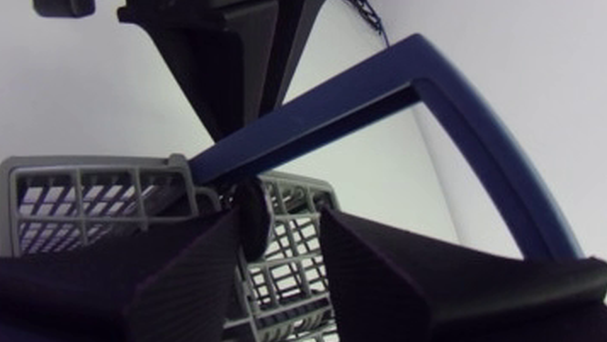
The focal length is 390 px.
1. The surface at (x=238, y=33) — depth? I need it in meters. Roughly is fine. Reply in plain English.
The distance between the lens and the surface at (x=238, y=33) is 0.11 m.
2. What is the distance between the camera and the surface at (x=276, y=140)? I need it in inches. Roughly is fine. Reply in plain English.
Along the camera's viewing axis, the surface at (x=276, y=140) is 4 in out.
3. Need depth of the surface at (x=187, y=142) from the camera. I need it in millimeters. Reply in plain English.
Relative to the camera, the surface at (x=187, y=142) sits at a depth of 294 mm.
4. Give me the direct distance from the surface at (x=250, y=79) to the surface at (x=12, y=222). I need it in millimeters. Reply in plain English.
The direct distance between the surface at (x=250, y=79) and the surface at (x=12, y=222) works out to 91 mm.
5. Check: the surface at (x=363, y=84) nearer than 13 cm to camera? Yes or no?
yes
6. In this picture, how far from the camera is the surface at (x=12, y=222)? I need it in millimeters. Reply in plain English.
The camera is separated from the surface at (x=12, y=222) by 77 mm.
